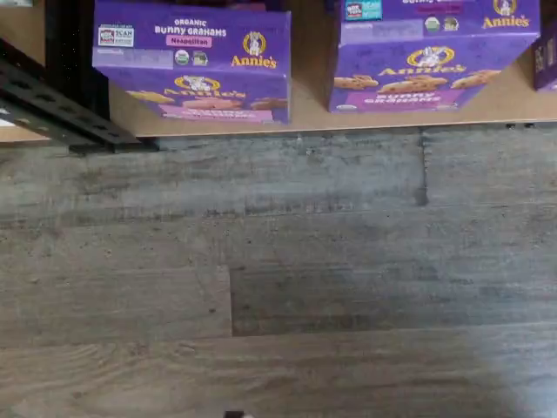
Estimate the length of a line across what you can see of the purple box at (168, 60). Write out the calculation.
Real size ≈ 13.7 cm
Opposite edges: (93, 56), (290, 67)
Apparent size = √((290 − 93)² + (67 − 56)²) = 197 px
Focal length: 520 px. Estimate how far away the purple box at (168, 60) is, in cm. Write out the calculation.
Depth = focal length × real size / apparent size = 520 × 13.7 / 197 = 36.2 cm
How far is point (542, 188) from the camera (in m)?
0.622
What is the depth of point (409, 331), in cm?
61.7
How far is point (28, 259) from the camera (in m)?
0.641
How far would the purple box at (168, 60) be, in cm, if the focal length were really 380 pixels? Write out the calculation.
Depth = focal length × real size / apparent size = 380 × 13.7 / 197 = 26.4 cm
